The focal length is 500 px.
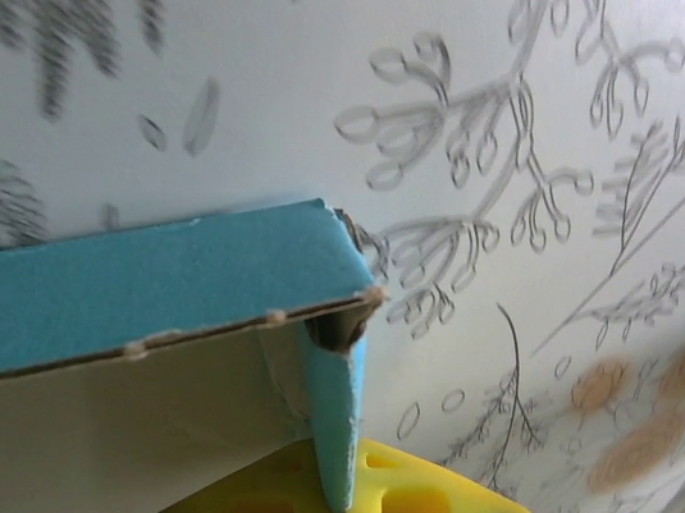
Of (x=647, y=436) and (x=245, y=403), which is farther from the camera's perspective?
(x=647, y=436)

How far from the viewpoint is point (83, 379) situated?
76 millimetres

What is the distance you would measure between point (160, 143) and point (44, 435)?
0.176ft

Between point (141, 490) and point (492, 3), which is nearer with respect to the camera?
point (492, 3)

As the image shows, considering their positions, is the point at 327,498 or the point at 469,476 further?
the point at 469,476

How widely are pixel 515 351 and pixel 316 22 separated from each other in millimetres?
82

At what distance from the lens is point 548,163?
0.283 feet

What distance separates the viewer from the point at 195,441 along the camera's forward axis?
92 mm

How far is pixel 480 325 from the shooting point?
102 millimetres

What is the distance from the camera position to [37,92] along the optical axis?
5.4 cm

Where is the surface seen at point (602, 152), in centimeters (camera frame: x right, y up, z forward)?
(4.6, 1.8, 8.9)

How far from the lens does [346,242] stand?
0.064m

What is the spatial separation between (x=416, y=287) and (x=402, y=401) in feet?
0.098

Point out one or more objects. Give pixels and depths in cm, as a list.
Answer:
- box [133, 282]: 5.7 cm

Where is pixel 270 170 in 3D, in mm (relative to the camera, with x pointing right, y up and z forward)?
(-10, 12, 69)

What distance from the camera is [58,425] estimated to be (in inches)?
3.11

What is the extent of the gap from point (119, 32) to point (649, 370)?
0.150 metres

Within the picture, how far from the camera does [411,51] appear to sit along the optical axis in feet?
0.221
